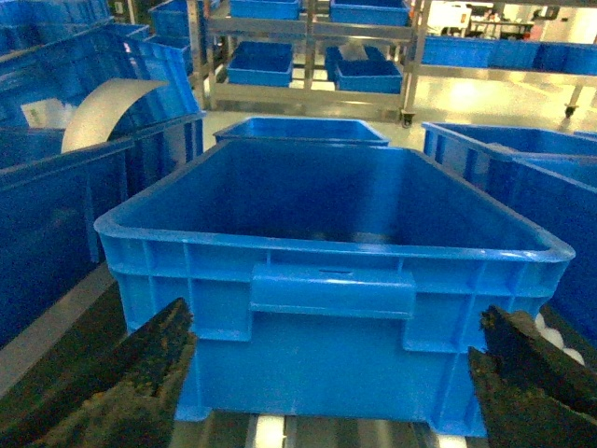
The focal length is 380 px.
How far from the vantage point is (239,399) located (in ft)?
0.95

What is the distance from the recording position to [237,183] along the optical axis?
0.64 metres

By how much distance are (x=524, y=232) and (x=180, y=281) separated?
0.825 feet

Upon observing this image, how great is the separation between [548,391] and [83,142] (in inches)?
24.62

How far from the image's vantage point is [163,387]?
0.08m

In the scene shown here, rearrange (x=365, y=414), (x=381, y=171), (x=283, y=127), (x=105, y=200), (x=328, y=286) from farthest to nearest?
(x=283, y=127) > (x=381, y=171) > (x=105, y=200) > (x=365, y=414) > (x=328, y=286)

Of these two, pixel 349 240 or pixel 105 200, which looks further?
pixel 349 240

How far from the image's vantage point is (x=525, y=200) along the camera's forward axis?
0.55 metres

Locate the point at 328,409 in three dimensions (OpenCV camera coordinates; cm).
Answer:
(1.7, 13.8, 29.5)

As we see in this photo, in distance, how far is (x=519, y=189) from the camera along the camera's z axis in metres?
0.56

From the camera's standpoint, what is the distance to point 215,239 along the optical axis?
229 millimetres

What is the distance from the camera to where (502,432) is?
0.08 metres

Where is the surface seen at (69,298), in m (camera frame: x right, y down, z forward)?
(-0.261, 0.071, 0.412)

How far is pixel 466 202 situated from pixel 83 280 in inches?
17.37

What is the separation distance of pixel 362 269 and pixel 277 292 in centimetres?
5.4

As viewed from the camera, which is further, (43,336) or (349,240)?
(349,240)

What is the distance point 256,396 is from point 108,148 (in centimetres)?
41.1

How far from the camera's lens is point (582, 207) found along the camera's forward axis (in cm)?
43.2

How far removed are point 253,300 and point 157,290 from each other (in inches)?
2.62

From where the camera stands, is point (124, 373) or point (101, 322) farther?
point (101, 322)

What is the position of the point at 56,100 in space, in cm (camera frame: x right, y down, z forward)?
(-41.8, -22.3, 62.5)

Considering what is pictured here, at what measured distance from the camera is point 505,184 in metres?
0.60

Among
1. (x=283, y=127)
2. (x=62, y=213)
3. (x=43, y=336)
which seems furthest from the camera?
(x=283, y=127)
